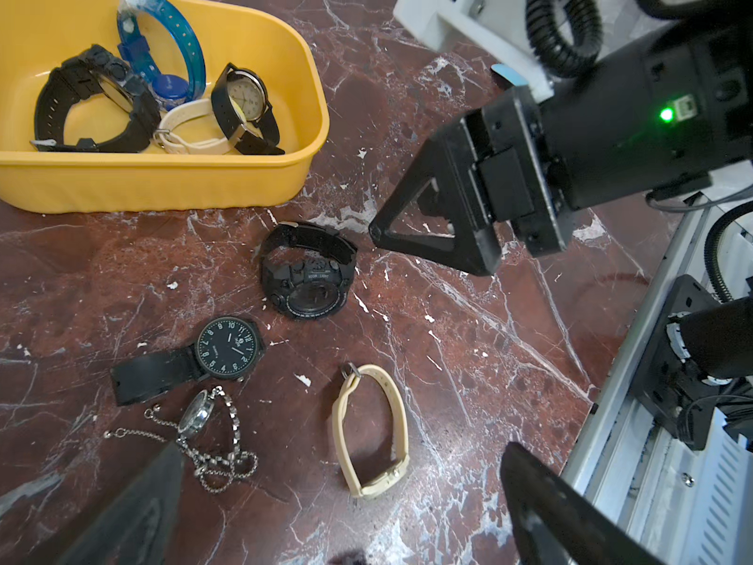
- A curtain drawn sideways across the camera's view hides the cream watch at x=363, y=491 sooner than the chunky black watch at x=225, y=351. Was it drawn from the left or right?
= right
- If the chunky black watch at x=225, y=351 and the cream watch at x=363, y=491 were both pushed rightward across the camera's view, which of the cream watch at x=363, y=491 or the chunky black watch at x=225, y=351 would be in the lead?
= the cream watch
